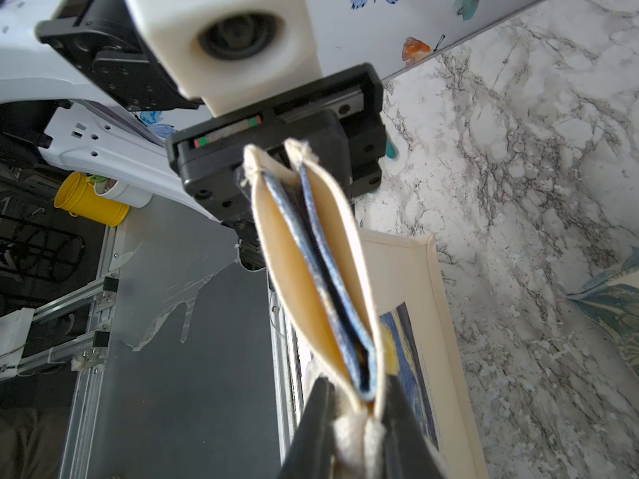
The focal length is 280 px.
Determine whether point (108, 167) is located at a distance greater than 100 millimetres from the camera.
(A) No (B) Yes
B
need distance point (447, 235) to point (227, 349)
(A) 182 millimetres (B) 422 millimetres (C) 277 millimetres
B
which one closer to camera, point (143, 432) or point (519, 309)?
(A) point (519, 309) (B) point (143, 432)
A
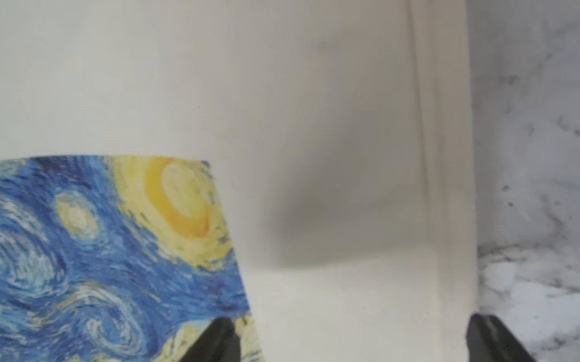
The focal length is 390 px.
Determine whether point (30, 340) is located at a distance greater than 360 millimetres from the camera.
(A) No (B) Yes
A
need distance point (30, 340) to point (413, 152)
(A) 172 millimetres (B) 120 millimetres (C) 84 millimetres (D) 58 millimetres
A
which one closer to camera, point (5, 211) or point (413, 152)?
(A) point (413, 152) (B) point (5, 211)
A
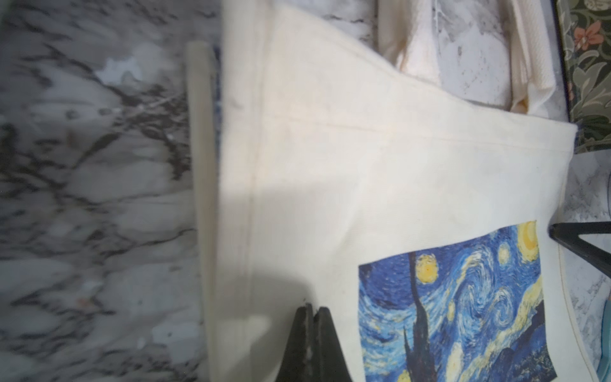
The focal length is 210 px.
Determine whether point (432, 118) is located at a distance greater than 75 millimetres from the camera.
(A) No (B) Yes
B
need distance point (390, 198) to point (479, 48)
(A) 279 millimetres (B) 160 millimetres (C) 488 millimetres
B
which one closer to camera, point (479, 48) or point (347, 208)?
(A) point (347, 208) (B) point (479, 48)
A
